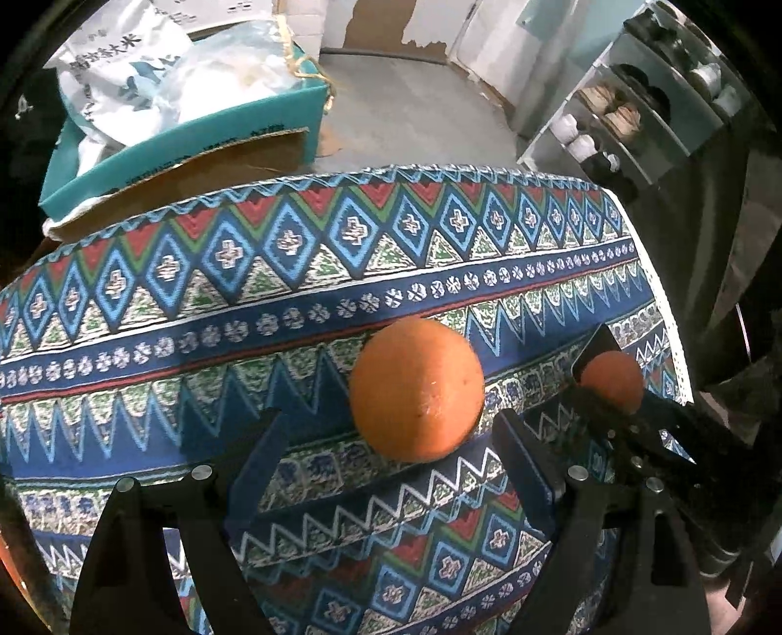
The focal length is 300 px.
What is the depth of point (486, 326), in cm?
19.0
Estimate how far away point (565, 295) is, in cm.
21.9
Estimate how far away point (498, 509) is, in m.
0.16
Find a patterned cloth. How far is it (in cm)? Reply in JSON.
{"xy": [293, 274], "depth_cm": 15.4}
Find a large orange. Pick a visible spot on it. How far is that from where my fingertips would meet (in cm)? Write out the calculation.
Where the fingertips would meet: pixel (388, 407), depth ~ 13.1 cm
Large orange: pixel (417, 389), depth ~ 10.6 cm
Ahead = object depth - fingertip depth = 10.6 - 13.1 = -2.5 cm
Right of the fingertips ~ 1.0 cm
Down from the fingertips ~ -1.3 cm
Total distance = sqrt(ahead**2 + right**2 + down**2) = sqrt((-2.5)**2 + 1.0**2 + (-1.3)**2) = 3.0 cm
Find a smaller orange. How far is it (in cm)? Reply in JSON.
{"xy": [614, 379], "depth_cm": 13.3}
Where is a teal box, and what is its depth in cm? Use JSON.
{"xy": [206, 132], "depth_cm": 21.0}
